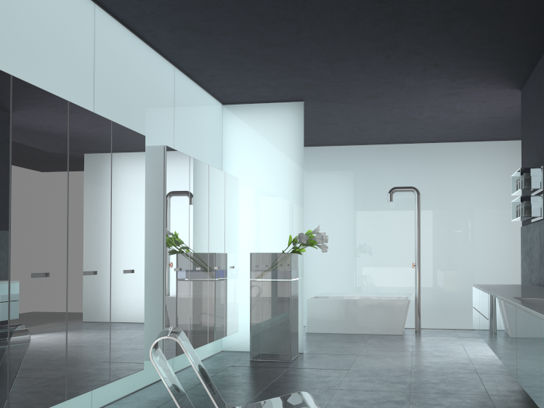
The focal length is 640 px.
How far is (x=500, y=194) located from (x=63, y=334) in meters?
10.1

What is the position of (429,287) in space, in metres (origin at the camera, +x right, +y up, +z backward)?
(3.18, -1.68, -12.82)

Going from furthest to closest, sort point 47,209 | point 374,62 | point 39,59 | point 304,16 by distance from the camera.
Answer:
point 374,62
point 304,16
point 39,59
point 47,209

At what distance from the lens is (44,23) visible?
5347 millimetres

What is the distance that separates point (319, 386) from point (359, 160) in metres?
7.13

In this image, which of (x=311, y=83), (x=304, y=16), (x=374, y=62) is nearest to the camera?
(x=304, y=16)

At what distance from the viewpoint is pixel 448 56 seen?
7.60 m

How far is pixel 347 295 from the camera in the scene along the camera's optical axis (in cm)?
1208

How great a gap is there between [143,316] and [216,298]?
2.22 meters

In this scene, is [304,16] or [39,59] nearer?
[39,59]

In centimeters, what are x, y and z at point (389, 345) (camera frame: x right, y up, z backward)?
(191, -230, -1025)

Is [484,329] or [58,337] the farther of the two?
[484,329]

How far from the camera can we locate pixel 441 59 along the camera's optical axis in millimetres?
7713

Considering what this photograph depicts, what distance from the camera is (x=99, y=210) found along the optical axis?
5.30m

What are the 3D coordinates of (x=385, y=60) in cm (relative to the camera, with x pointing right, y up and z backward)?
(136, 172, -780)

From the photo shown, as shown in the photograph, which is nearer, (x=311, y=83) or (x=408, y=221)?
(x=311, y=83)

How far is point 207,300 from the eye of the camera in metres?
7.88

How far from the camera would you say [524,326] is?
4.21 m

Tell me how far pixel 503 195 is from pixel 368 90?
4982 millimetres

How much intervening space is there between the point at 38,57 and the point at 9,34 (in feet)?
1.21

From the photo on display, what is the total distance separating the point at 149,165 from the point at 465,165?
802cm

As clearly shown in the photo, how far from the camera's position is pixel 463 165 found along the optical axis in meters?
12.9

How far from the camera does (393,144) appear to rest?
13.2 meters
